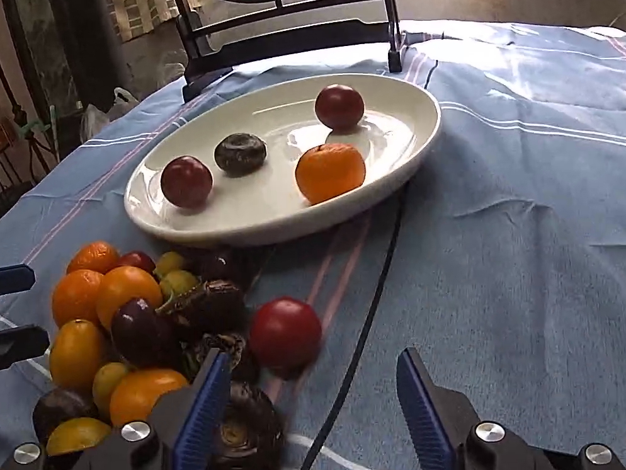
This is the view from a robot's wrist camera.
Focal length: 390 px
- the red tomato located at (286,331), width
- roughly 3.0 cm
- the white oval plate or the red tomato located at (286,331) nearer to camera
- the red tomato
